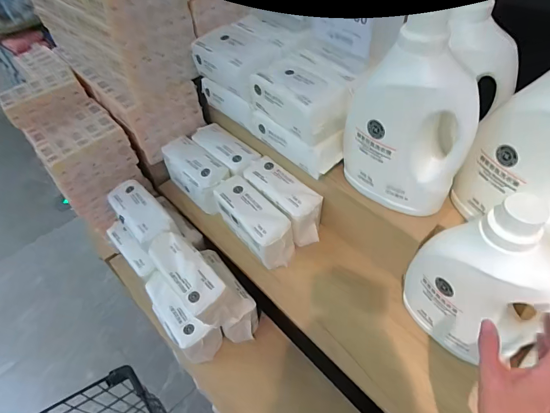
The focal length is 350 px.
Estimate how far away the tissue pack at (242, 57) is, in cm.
75.7
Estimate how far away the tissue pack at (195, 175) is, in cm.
82.6
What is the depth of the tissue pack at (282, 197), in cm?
77.4
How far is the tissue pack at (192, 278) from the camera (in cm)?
69.2
